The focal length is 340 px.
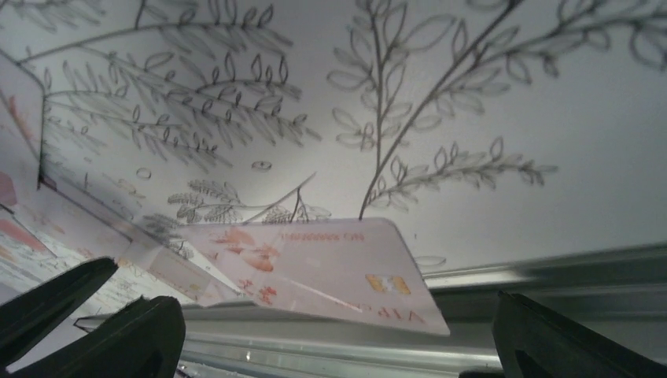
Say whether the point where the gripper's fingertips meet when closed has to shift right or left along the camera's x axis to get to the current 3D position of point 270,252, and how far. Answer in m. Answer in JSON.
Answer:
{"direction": "left", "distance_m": 0.022}

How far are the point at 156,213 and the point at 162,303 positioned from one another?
42mm

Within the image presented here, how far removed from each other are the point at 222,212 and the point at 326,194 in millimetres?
40

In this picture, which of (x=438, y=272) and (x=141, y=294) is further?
(x=141, y=294)

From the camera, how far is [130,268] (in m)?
0.19

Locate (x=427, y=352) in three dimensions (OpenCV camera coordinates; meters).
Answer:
(0.031, 0.054, 0.113)

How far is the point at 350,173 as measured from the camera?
0.07m

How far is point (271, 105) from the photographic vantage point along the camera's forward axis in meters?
0.06

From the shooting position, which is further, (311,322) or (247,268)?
(311,322)

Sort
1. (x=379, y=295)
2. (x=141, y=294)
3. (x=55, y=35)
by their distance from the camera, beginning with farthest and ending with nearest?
(x=141, y=294)
(x=379, y=295)
(x=55, y=35)

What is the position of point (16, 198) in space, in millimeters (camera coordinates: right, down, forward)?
(-158, 3, 166)

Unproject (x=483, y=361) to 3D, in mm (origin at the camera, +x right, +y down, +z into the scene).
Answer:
(45, 51, 102)

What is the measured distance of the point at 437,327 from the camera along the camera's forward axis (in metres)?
0.10

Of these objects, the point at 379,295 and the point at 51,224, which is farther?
the point at 51,224

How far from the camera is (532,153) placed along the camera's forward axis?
5.0cm

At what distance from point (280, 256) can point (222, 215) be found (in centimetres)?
2.2

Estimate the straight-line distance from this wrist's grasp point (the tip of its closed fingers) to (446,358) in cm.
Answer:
4.3

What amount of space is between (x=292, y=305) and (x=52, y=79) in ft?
0.34

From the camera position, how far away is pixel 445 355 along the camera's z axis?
0.358 feet

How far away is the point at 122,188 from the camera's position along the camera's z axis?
0.11 metres

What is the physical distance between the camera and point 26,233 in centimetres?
22.0

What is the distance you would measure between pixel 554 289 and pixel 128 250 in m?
0.17

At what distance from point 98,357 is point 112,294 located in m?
0.26

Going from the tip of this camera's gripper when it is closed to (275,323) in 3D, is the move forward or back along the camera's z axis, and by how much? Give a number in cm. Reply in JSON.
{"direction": "forward", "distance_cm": 8.2}

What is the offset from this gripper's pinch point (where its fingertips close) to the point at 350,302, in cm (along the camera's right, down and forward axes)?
(0.3, 0.3, 1.8)

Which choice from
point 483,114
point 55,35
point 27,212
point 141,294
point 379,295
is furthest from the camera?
point 141,294

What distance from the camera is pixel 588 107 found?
0.04 metres
